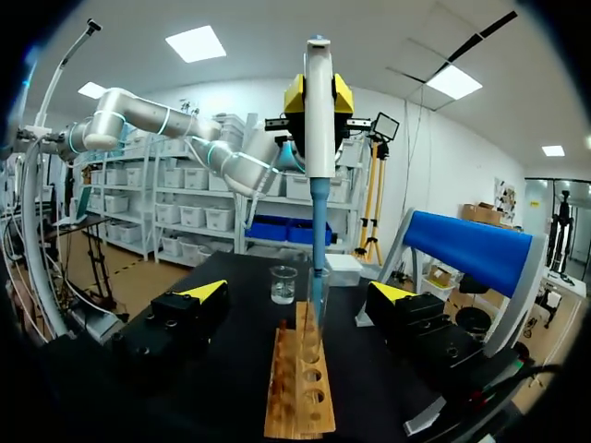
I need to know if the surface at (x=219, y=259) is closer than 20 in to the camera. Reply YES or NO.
NO
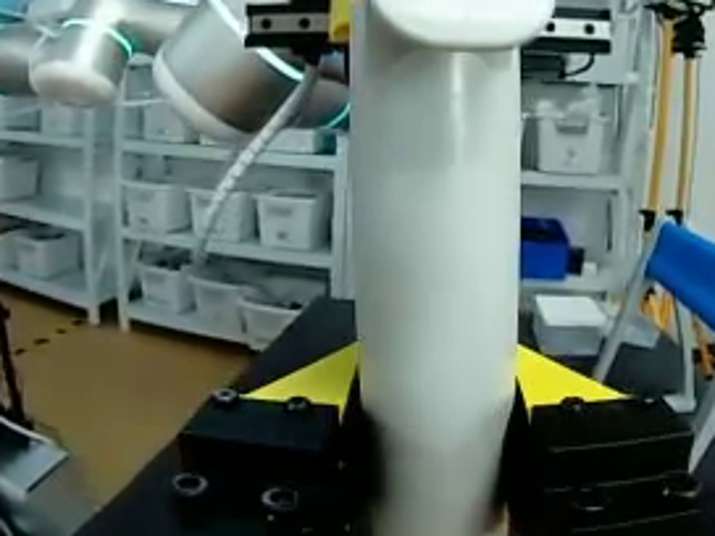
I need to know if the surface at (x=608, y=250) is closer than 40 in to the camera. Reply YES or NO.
NO
